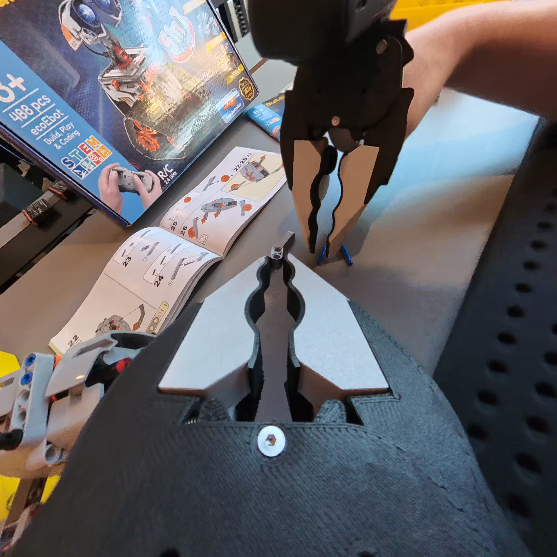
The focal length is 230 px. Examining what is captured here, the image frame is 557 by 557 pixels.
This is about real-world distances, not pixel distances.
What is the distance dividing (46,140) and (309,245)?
296 millimetres

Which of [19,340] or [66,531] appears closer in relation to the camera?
[66,531]

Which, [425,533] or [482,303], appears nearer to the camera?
[425,533]

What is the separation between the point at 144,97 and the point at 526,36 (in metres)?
0.37

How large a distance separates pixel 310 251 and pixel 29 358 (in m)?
0.21

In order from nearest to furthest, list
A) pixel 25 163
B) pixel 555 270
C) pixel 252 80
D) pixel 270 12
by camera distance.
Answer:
1. pixel 270 12
2. pixel 555 270
3. pixel 252 80
4. pixel 25 163

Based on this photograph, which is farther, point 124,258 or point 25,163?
point 25,163

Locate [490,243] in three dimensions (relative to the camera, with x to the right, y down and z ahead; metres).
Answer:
(0.184, -0.030, 0.202)

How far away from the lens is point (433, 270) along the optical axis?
21.1 centimetres

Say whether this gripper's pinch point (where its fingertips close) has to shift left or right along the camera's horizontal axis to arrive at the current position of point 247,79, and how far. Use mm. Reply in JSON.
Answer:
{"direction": "left", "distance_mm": 51}

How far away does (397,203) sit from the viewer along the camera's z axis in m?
0.26

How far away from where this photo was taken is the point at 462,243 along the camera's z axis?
0.22 m

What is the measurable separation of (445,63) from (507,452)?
10.15 inches

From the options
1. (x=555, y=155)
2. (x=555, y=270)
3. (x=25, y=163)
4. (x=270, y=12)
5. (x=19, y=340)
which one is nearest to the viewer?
(x=270, y=12)

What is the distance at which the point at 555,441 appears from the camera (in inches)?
5.04

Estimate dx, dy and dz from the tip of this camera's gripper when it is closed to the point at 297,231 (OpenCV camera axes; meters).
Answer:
(0.023, -0.040, 0.115)

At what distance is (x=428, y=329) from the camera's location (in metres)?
0.19

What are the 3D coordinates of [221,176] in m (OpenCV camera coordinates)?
(-0.086, -0.152, 0.350)

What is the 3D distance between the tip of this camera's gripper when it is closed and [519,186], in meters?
0.24

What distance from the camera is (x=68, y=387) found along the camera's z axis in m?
0.10

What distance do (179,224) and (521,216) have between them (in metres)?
0.35

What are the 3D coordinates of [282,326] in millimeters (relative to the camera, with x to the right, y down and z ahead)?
(3, 44, 218)

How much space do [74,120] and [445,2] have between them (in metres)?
0.53

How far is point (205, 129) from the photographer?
1.153 feet

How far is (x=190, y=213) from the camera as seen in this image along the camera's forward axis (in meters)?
0.31

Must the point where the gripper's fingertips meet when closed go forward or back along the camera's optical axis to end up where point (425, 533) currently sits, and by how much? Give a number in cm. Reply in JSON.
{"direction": "back", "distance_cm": 11.4}

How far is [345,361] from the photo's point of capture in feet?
0.23
